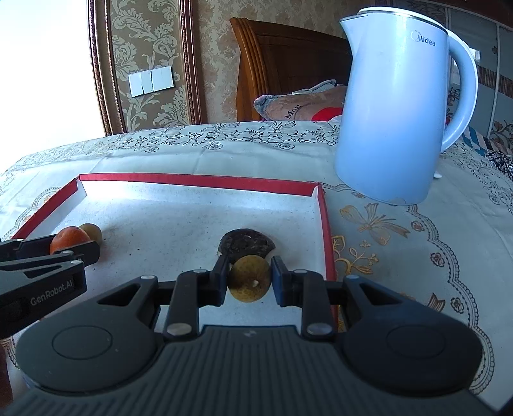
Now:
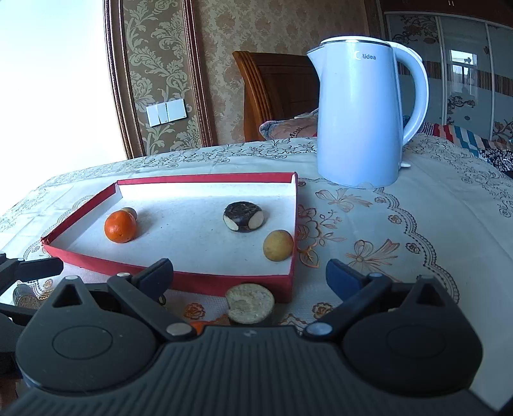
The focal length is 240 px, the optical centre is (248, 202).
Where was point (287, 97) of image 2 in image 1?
[285, 71]
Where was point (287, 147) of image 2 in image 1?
[293, 132]
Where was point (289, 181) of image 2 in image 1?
[309, 194]
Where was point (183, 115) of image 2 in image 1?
[170, 85]
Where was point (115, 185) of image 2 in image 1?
[77, 180]
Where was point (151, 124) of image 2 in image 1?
[133, 94]
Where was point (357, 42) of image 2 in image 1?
[410, 17]
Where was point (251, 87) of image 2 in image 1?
[248, 57]
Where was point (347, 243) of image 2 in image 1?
hidden
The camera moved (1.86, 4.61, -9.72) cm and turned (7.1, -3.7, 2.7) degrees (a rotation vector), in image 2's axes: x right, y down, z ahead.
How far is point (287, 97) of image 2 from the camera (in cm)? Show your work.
In image 1: (285, 71)
Lens distortion: too large to triangulate
Estimated depth ≈ 125.5 cm
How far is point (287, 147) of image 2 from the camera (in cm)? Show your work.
In image 1: (293, 132)
Lens distortion: small
With the camera's turn undone = (293, 132) rotated by (-7.1, 3.7, -2.7) degrees = (305, 160)
Disparity in x = 305 − 287 = 18 px
Pixels from centre = 305 − 248 = 57 px
Depth = (focal length × move right − pixels from centre × move ahead) / disparity = (240 × 1.86 − 57 × (-9.72)) / 18 = (446.4 − (-554.04)) / 18 = 1000.44 / 18 = 55.6 cm
